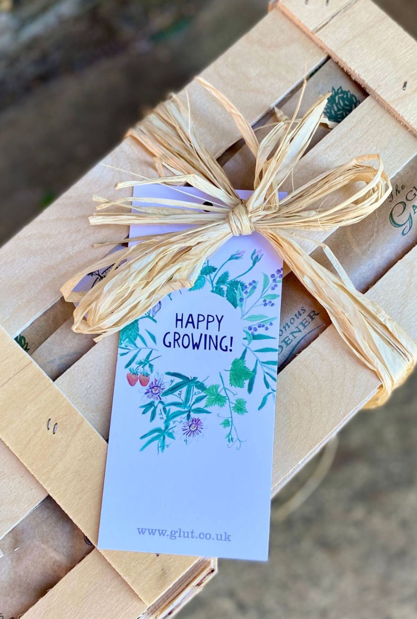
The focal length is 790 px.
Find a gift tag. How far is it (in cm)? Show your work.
Location: (197, 407)
Edge pixels: (176, 552), (240, 194)
Size in the image = √((240 - 176)² + (552 - 194)²) = 364 px
Real size ≈ 14.3 cm
Depth = focal length · real size / size in the image = 790 · 14.3 / 364 = 31.0 cm
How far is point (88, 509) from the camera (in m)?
0.308
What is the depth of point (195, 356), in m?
0.314
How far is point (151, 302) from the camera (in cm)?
31.2
